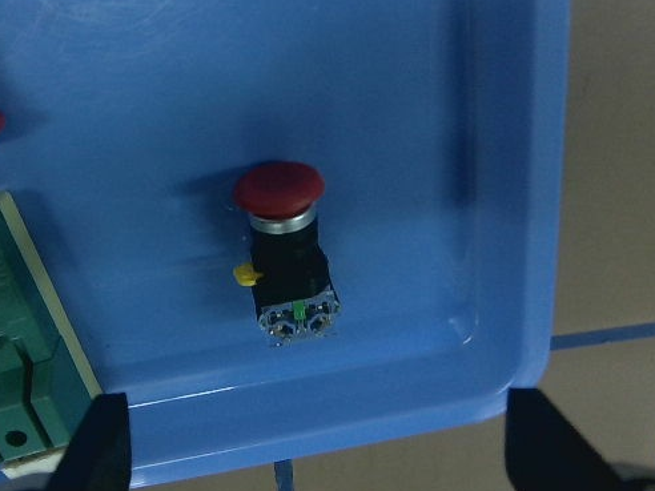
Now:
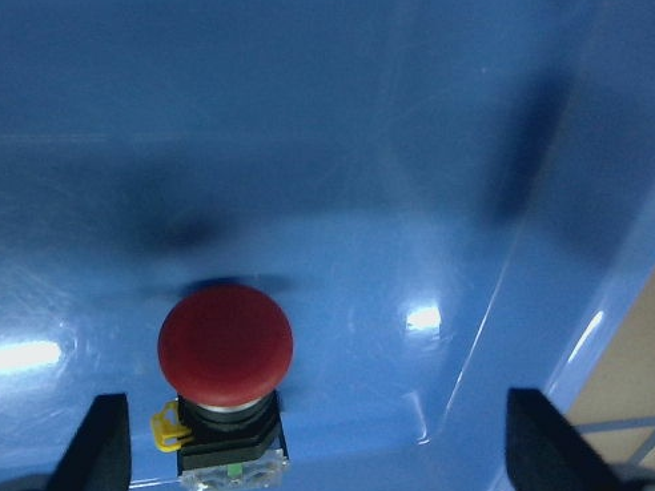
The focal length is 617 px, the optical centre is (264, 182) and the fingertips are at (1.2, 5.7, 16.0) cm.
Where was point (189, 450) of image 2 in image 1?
[262, 287]
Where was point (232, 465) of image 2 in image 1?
[296, 302]
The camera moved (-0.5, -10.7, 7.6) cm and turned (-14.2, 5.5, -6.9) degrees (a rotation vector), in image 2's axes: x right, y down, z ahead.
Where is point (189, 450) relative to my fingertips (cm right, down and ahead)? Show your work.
Match in image 1: (262, 287)
Lens distortion: small
Corrected for the turn = (262, 287) rotated by (14.2, -5.5, 6.9) degrees = (199, 129)
Parallax in y = 129 - 450 = -321 px
Pixels from centre = 129 - 182 = -53 px
Depth = (focal length * move down - pixels from centre * move ahead) / parallax = (617 * (-10.7) - (-53) * 7.6) / (-321) = (-6601.9 - (-402.8)) / (-321) = -6199.1 / (-321) = 19.3 cm
Right of the camera = (x - centre x) * depth / focal length = (189 - 264) * 19.3 / 617 = -2.3 cm
Down from the camera = (y - centre y) * depth / focal length = (450 - 182) * 19.3 / 617 = 8.4 cm
Offset = (right, down, depth) - fingertips = (-2.3, 8.4, 19.3) - (1.2, 5.7, 16.0) = (-3.5, 2.7, 3.3) cm
Between the fingers? no
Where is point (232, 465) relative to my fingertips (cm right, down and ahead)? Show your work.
Match in image 1: (296, 302)
Lens distortion: small
Corrected for the turn = (296, 302) rotated by (14.2, -5.5, 6.9) degrees = (231, 147)
Parallax in y = 147 - 465 = -318 px
Pixels from centre = 147 - 182 = -35 px
Depth = (focal length * move down - pixels from centre * move ahead) / parallax = (617 * (-10.7) - (-35) * 7.6) / (-318) = (-6601.9 - (-266)) / (-318) = -6335.9 / (-318) = 19.9 cm
Right of the camera = (x - centre x) * depth / focal length = (232 - 264) * 19.9 / 617 = -1.0 cm
Down from the camera = (y - centre y) * depth / focal length = (465 - 182) * 19.9 / 617 = 9.1 cm
Offset = (right, down, depth) - fingertips = (-1.0, 9.1, 19.9) - (1.2, 5.7, 16.0) = (-2.2, 3.4, 3.9) cm
Between the fingers? no
